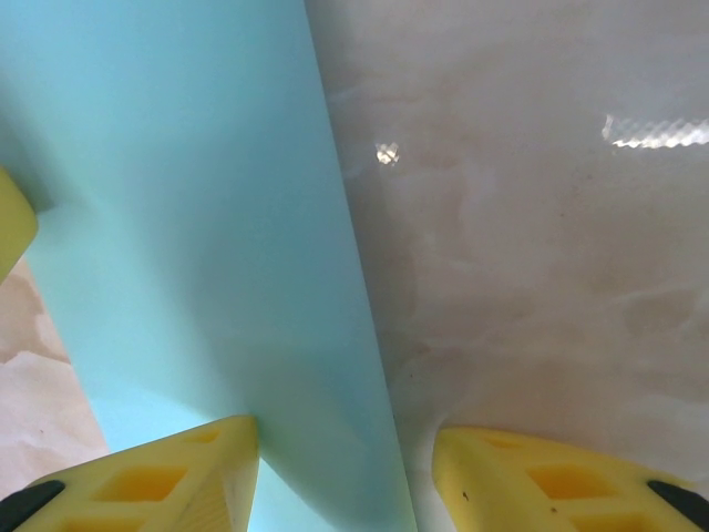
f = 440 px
camera depth of the surface at <184, 337> (mm): 88
estimated depth of the surface at <181, 269> (mm): 82
3D dist the surface at <184, 337> to the surface at <259, 155> (mm): 41
the surface at <592, 162> depth value (mm): 61
the surface at <183, 145> to the surface at <592, 162> dist (mm): 64
the surface at <393, 292> distance from viewpoint (mm): 76
the surface at <259, 155> z distance from camera (mm): 71
